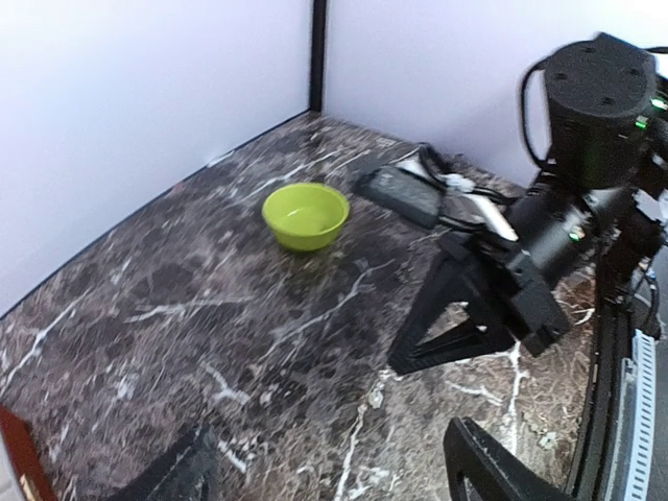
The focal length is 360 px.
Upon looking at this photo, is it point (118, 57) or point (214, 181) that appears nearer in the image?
point (118, 57)

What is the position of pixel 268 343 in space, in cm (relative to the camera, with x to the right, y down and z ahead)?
(-6.3, 10.2, 38.7)

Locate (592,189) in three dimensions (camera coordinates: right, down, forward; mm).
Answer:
(144, -34, 155)

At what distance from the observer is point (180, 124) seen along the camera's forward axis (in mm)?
578

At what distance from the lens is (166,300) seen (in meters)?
0.421

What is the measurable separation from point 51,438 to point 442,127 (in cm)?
89.7

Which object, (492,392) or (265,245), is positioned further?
(265,245)

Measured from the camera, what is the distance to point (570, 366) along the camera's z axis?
0.364m

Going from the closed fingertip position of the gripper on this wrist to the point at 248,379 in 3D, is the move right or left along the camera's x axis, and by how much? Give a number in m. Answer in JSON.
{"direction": "left", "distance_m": 0.083}

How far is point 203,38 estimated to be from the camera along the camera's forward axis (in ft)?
1.723

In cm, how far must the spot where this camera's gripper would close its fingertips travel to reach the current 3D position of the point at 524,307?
12.2

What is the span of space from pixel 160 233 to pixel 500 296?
48.0cm

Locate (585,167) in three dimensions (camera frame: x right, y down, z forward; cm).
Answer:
(13.1, -4.3, 14.4)

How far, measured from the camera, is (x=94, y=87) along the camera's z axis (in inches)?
15.88

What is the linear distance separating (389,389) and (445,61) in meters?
0.663

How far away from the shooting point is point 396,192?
0.608 feet

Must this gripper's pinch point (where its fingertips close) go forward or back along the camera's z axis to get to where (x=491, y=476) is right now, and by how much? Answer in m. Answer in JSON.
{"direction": "back", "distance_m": 0.032}

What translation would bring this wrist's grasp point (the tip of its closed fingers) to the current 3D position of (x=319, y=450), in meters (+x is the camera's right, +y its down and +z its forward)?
(-0.008, 0.133, 0.211)

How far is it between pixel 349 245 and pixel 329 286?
81 mm

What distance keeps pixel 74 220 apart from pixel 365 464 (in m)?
0.524

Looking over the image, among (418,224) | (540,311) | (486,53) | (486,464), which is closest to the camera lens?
(486,464)

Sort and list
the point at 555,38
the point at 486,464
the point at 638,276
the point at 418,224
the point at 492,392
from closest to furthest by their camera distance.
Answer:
1. the point at 486,464
2. the point at 418,224
3. the point at 492,392
4. the point at 638,276
5. the point at 555,38

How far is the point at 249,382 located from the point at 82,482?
0.704ft

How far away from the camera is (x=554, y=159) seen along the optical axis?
0.168 m

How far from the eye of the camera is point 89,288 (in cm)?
42.2

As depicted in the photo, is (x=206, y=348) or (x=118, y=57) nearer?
(x=206, y=348)

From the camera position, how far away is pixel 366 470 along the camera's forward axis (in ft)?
0.951
